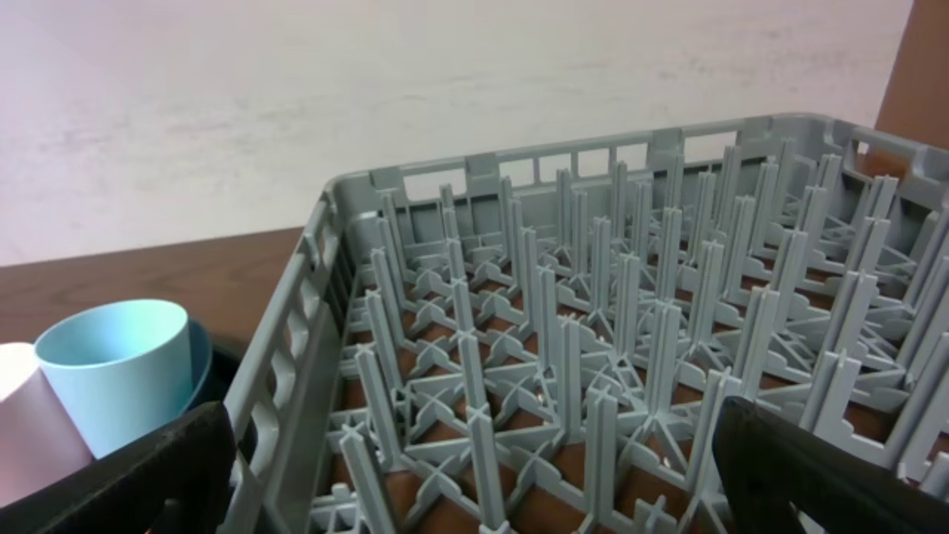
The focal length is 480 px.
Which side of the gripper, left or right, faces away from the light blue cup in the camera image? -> right
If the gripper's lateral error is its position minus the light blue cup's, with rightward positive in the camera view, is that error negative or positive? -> positive
